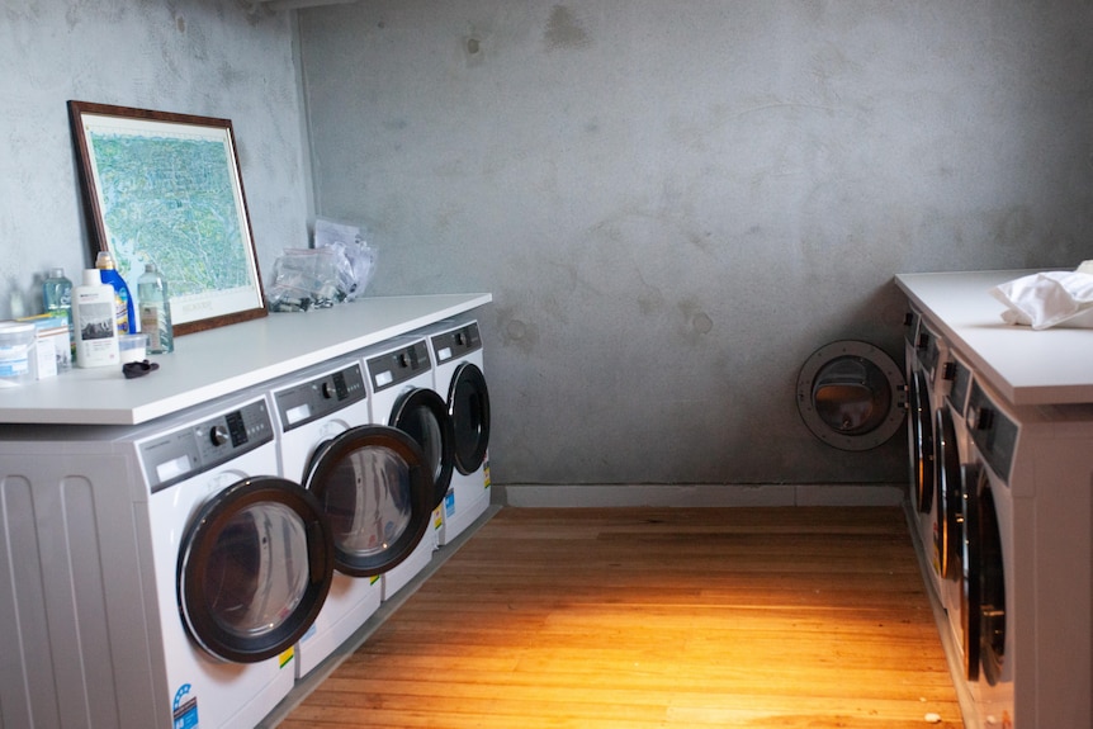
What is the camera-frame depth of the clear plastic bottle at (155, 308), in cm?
295.7
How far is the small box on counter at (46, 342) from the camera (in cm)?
261.9
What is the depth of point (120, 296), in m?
2.928
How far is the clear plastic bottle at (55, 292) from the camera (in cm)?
293.9
